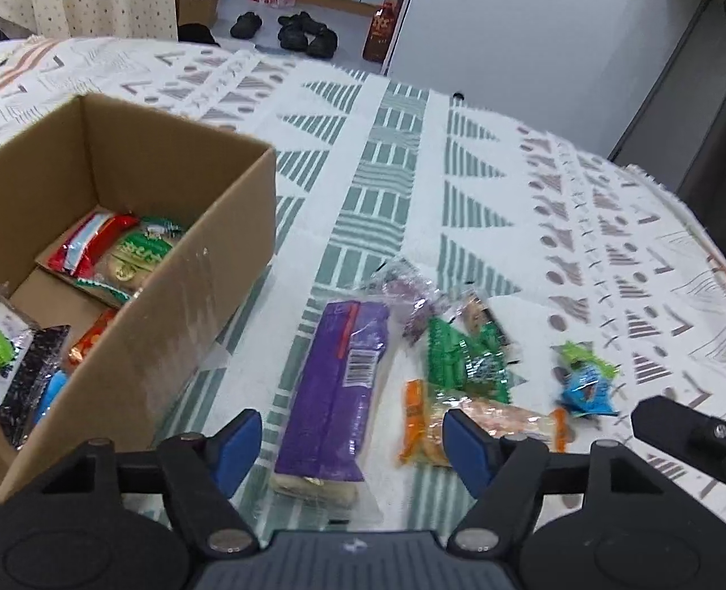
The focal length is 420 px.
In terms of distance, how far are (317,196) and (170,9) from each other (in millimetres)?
725

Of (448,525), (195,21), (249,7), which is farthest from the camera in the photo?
(249,7)

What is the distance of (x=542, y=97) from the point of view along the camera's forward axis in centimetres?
129.7

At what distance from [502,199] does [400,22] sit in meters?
1.23

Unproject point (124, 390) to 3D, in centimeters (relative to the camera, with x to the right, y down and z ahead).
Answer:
(-8.3, 3.2, 12.7)

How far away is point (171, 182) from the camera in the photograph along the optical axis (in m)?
0.23

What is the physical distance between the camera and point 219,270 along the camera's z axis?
177 millimetres

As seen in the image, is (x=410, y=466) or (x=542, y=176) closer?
(x=410, y=466)

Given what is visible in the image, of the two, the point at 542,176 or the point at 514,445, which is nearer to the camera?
the point at 514,445

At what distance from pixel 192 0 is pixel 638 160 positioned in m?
1.95

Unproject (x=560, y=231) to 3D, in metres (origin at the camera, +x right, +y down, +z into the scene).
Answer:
(0.191, -0.063, 0.372)

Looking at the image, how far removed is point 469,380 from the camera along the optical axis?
0.727ft

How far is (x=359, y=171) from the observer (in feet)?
1.19

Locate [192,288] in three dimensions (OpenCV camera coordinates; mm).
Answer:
(-67, -3, 157)

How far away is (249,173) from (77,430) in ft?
0.40

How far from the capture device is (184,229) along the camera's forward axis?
0.25m

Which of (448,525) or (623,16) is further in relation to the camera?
(623,16)

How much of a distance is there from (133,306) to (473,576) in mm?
120

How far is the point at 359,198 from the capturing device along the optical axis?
33.7cm

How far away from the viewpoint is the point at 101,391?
0.367ft

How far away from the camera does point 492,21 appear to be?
1142 mm

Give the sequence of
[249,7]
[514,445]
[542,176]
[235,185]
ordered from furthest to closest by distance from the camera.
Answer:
[249,7] → [542,176] → [235,185] → [514,445]

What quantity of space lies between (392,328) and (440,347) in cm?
2.9
